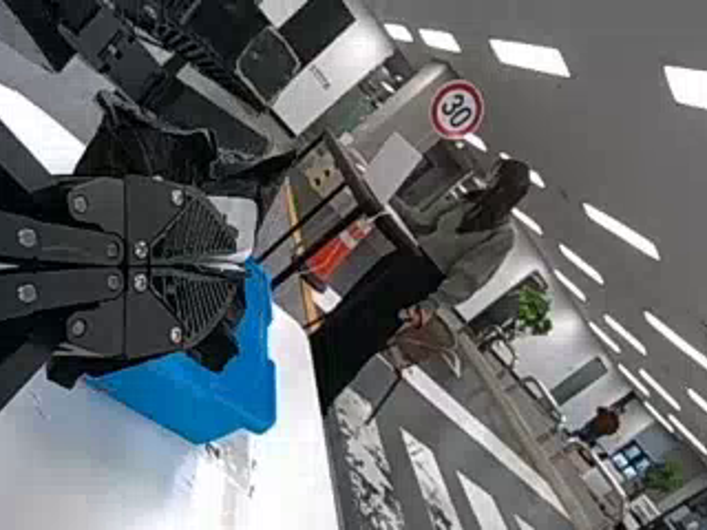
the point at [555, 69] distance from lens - 369cm.
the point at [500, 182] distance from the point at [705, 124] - 151cm.
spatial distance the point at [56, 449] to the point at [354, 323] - 181cm.
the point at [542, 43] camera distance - 364cm.
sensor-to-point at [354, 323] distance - 215cm.
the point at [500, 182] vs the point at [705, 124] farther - The point at [705, 124].
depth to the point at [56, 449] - 36cm.
